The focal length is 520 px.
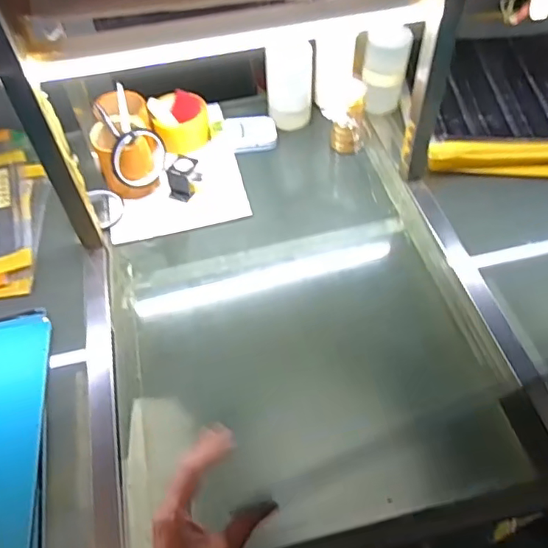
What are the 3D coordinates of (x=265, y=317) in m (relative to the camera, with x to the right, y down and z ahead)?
(-0.011, 0.059, 0.695)

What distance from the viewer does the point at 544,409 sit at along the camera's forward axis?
0.602 m

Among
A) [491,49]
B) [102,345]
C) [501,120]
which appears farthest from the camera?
[491,49]

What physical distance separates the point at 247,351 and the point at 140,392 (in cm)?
14.2

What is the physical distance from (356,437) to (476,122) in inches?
23.78

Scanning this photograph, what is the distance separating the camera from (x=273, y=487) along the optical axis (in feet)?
1.854

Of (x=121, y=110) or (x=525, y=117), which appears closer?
(x=121, y=110)

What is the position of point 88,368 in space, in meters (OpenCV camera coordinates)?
(-0.235, 0.120, 0.656)

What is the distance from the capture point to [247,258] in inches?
29.82

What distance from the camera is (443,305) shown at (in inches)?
27.60

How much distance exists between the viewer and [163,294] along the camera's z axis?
0.722 metres

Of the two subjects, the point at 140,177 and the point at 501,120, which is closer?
the point at 140,177

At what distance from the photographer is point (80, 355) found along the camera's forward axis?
0.669 meters

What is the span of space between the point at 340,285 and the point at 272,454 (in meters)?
0.251

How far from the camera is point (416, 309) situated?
700 millimetres

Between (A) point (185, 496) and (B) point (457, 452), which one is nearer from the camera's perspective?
(A) point (185, 496)

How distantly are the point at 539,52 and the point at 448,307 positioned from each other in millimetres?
691

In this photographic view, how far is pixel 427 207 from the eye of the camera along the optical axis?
0.814 m

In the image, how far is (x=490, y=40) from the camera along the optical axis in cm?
110.0

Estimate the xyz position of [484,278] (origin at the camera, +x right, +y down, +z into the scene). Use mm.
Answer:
(295, 7, 729)

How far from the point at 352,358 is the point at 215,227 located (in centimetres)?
29.6

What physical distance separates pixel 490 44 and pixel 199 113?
646 mm

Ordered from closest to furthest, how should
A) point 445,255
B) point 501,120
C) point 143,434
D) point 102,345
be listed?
point 143,434 → point 102,345 → point 445,255 → point 501,120
